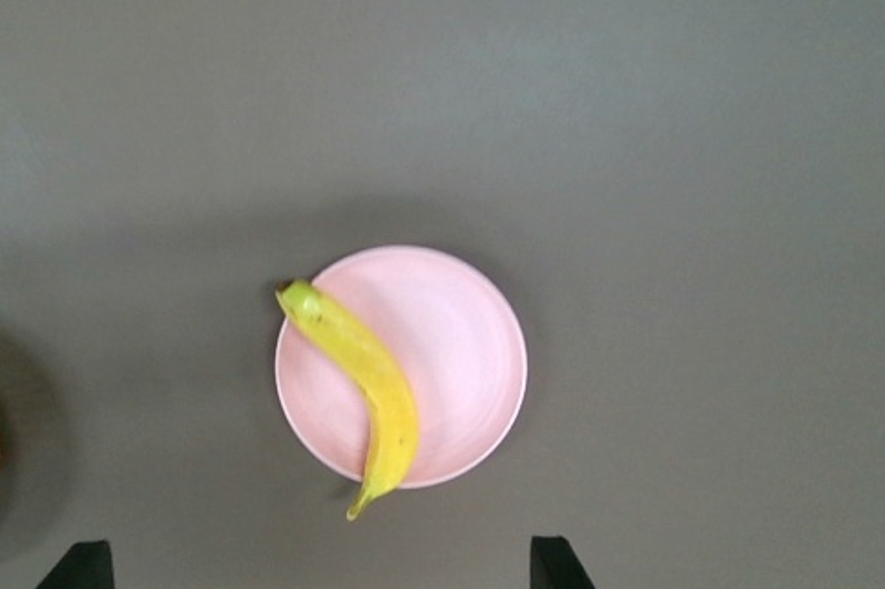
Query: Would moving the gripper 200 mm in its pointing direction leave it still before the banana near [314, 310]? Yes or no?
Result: yes
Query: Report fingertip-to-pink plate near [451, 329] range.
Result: 408 mm
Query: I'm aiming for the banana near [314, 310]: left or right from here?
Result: left
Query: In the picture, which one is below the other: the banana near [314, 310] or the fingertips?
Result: the fingertips
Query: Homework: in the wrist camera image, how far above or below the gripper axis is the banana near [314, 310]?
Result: 6 mm up
